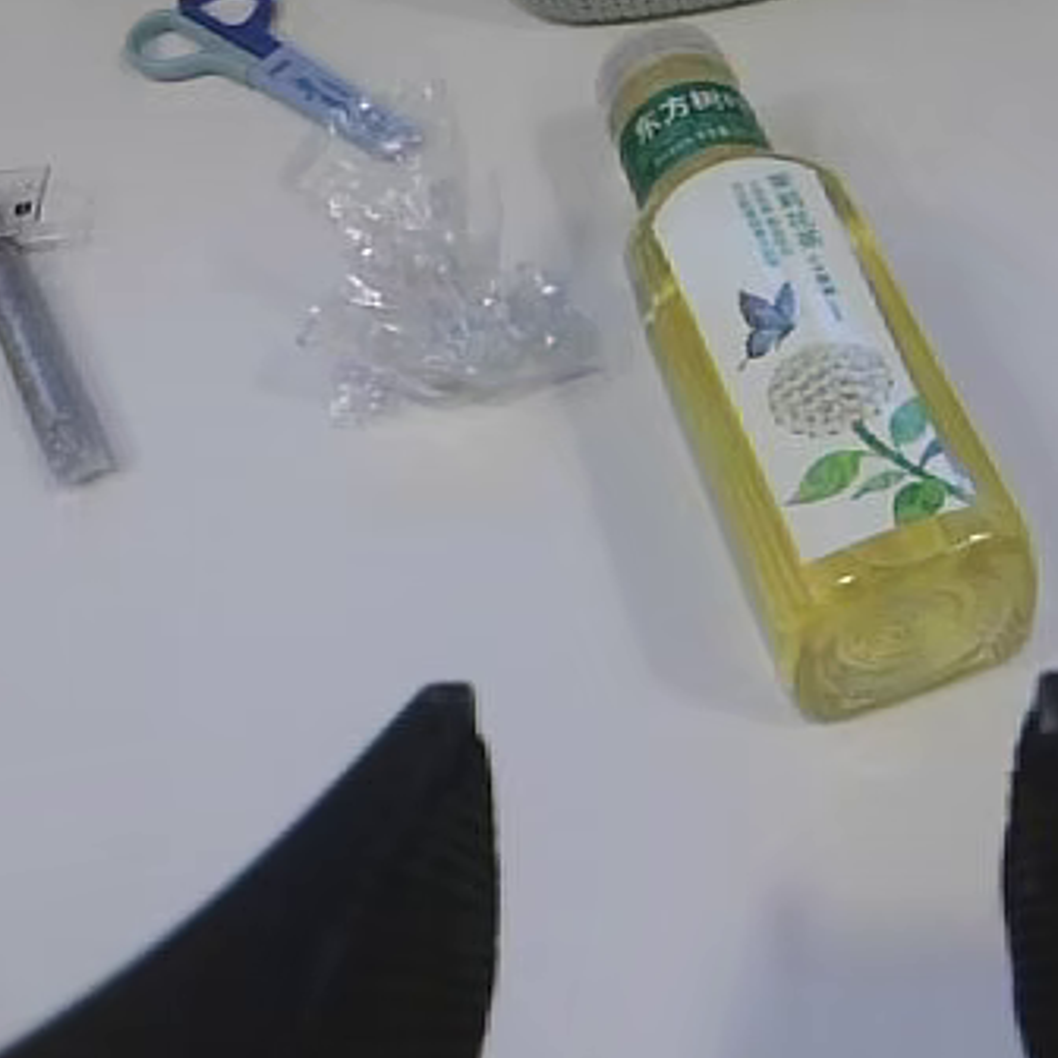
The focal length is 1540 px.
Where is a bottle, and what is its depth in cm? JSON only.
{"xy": [880, 543], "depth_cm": 31.8}
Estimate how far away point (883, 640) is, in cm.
33.0
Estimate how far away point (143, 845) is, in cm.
36.1
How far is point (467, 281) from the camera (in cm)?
45.6
